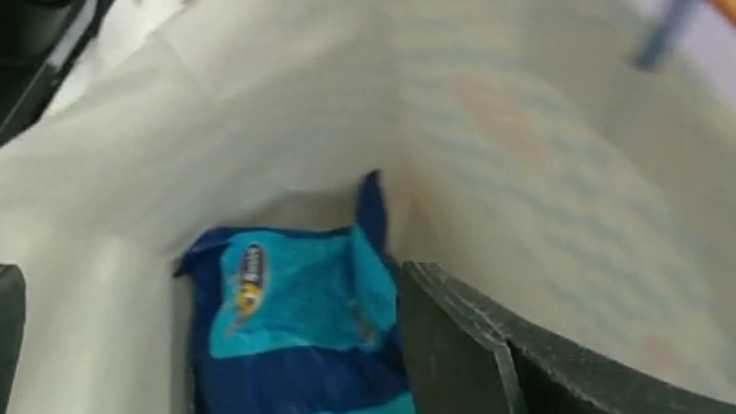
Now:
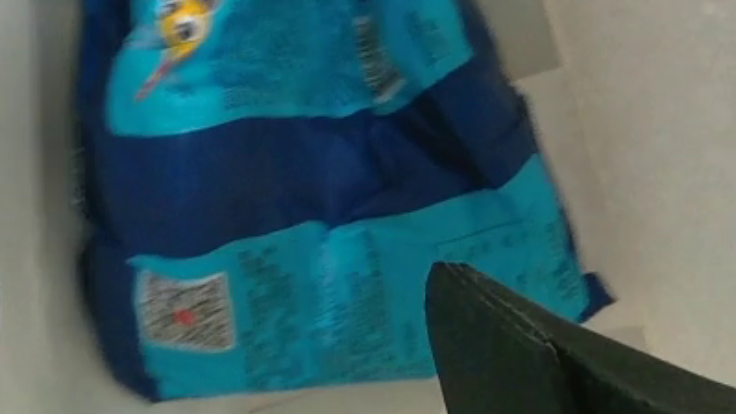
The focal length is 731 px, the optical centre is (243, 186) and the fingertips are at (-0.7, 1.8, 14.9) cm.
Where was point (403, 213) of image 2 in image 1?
[381, 404]
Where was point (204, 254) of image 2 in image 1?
out of view
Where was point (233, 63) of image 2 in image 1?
[275, 319]
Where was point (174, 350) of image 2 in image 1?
out of view
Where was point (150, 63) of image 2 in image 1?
[231, 318]
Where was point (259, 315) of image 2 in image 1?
out of view
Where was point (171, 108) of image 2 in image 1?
[241, 341]
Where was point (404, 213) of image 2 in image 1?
[381, 405]
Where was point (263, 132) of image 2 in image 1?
[294, 355]
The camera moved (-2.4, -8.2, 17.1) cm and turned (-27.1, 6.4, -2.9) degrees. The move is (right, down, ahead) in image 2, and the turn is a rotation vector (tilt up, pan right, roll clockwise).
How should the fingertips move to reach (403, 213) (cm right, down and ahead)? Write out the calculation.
Match in image 1: (381, 404)
Lens distortion: small
Without the rotation = (381, 404) rotated by (27.1, -6.4, 2.9) degrees = (292, 54)
Disparity in y = 54 − 213 = -159 px
Pixels from centre = 54 − 186 = -132 px
Depth = (focal length × move down − pixels from centre × move ahead) ÷ disparity = (731 × (-8.2) − (-132) × 17.1) ÷ (-159) = (-5994.2 − (-2257.2)) ÷ (-159) = -3737 ÷ (-159) = 23.5 cm
Right of the camera = (x − centre x) × depth ÷ focal length = (403 − 243) × 23.5 ÷ 731 = 5.1 cm
Down from the camera = (y − centre y) × depth ÷ focal length = (213 − 186) × 23.5 ÷ 731 = 0.9 cm
From the fingertips = (right, down, depth) − fingertips = (5.1, 0.9, 23.5) − (-0.7, 1.8, 14.9) = (5.8, -0.9, 8.6) cm
Between the fingers? no
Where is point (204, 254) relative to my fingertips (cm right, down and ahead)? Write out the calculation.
Match in image 1: out of view, so can't triangulate
Depth ≈ 22.2 cm
Right of the camera = (x − centre x) × depth ÷ focal length = (204 − 243) × 22.2 ÷ 731 = -1.2 cm
Down from the camera = (y − centre y) × depth ÷ focal length = (254 − 186) × 22.2 ÷ 731 = 2.1 cm
From the fingertips = (right, down, depth) − fingertips = (-1.2, 2.1, 22.2) − (-0.7, 1.8, 14.9) = (-0.5, 0.3, 7.3) cm
Between the fingers? no
